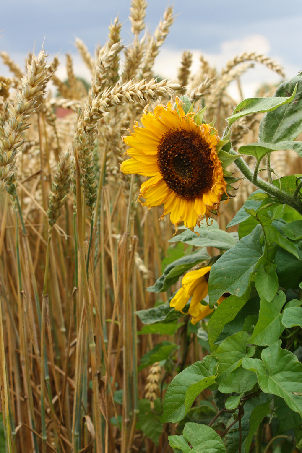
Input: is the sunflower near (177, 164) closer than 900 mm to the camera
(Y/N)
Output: Y.
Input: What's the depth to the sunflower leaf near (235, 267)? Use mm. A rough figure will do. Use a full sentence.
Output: The image puts the sunflower leaf near (235, 267) at a depth of 549 mm.
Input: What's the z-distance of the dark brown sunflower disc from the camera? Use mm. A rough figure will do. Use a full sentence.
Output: By my estimate, the dark brown sunflower disc is 560 mm from the camera.
